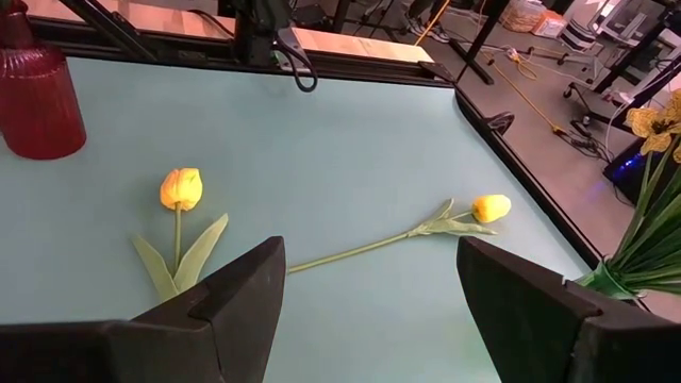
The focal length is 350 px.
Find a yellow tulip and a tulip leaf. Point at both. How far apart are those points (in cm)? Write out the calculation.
Yellow tulip: at (491, 205), depth ≈ 43.4 cm
Tulip leaf: at (193, 262), depth ≈ 27.5 cm
Gap in the image plane ≈ 30.6 cm
Depth gap = 43.4 − 27.5 = 15.9 cm
Total distance = √(gap in the image plane² + depth gap²) = √(30.6² + 15.9²) = 34.5 cm
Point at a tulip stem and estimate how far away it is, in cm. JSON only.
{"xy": [332, 259], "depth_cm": 34.3}
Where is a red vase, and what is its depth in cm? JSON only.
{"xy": [40, 120], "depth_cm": 28.0}
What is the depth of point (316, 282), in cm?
32.2
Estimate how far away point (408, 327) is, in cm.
32.2
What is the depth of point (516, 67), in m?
3.617
